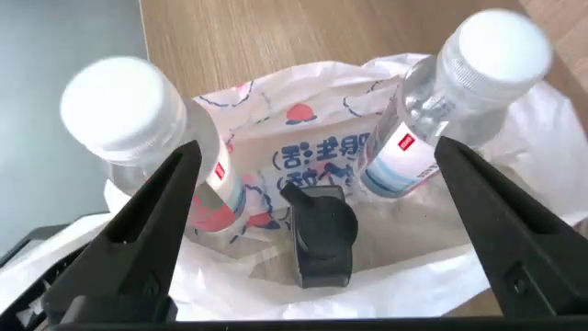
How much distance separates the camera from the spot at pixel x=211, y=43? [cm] Around 32.9 cm.
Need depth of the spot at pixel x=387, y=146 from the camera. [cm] That's 19.4 cm.
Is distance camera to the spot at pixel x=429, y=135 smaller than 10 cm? no
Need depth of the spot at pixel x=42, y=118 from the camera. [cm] Close to 114.6 cm.
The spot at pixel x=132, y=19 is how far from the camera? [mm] The camera is 1182 mm from the spot at pixel x=132, y=19.
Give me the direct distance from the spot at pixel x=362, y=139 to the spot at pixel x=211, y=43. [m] Straight line: 0.194 m.
